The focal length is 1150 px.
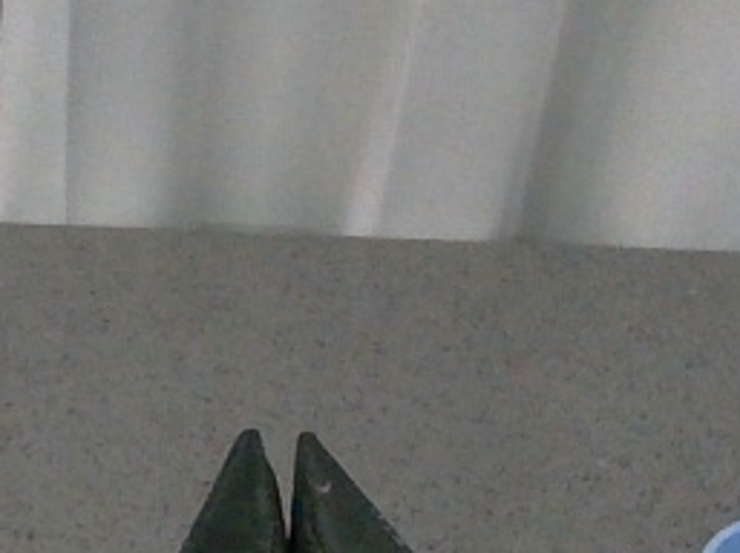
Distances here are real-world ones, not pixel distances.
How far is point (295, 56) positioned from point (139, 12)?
8.8 centimetres

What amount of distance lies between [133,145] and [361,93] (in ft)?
0.410

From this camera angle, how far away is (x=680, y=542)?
0.493 metres

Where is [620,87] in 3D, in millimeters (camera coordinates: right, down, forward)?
(131, -102, 647)

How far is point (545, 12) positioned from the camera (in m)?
0.597

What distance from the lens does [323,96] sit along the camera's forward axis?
62.1 centimetres

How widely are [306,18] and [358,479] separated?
0.241 meters

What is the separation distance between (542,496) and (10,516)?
220 millimetres

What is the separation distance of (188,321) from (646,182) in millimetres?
271

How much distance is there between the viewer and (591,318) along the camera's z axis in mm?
627

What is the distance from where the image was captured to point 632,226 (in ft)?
2.273

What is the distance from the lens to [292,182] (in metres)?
0.653

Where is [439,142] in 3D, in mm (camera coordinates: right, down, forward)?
(35, -72, 633)

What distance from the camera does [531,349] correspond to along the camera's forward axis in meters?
0.593

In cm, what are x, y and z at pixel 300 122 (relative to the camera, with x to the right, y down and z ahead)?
(-3.8, -8.4, 63.0)

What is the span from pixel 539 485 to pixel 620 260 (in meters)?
0.210

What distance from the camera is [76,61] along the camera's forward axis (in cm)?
56.5

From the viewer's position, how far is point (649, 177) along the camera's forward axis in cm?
67.2
